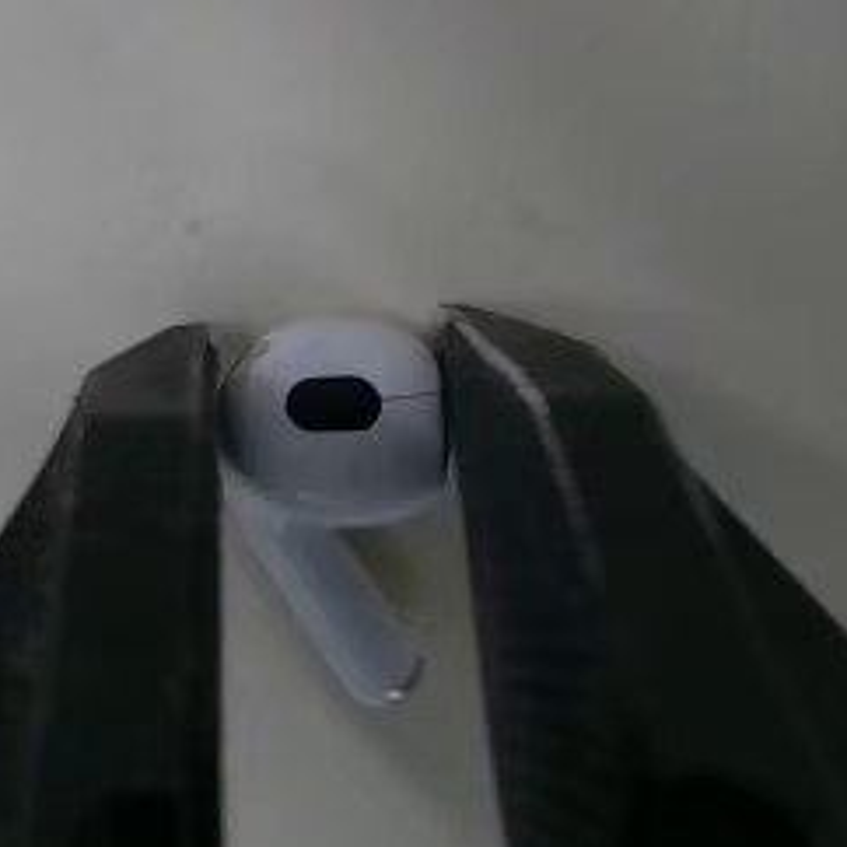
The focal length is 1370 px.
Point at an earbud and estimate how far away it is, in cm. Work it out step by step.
Location: (334, 428)
Edges: (336, 320), (336, 673)
Span in the image = 673 - 320 = 353 px
True span ≈ 2.7 cm
Depth = focal length · true span / span in the image = 1370 · 2.7 / 353 = 10.5 cm
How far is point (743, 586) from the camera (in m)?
0.068
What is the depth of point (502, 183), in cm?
9.9
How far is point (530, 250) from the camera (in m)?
0.100
